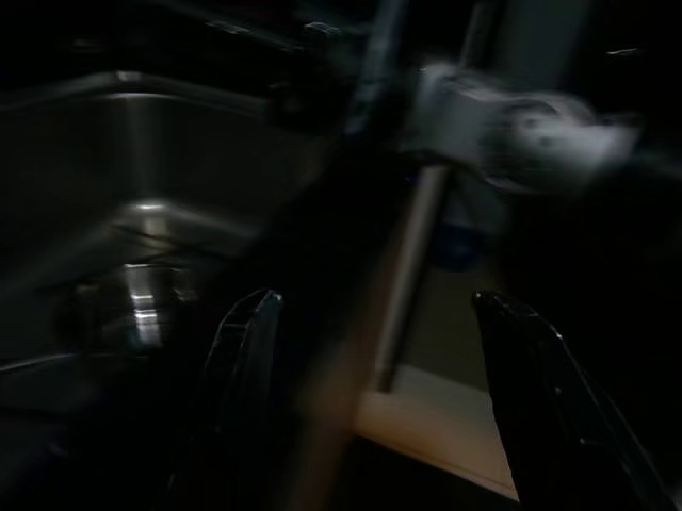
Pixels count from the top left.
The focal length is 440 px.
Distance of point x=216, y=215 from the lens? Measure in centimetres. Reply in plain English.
Measured from the camera, point x=216, y=215 is 64.4 cm away.

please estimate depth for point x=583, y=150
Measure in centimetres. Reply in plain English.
The camera sees point x=583, y=150 at a depth of 23.6 cm.

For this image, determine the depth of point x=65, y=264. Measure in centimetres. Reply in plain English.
From where the picture was taken, point x=65, y=264 is about 55.8 cm away.

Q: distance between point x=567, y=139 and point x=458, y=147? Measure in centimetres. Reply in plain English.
Point x=458, y=147 lies at a distance from point x=567, y=139 of about 5.9 cm.

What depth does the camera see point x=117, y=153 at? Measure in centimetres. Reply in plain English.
The image puts point x=117, y=153 at a depth of 60.1 cm.

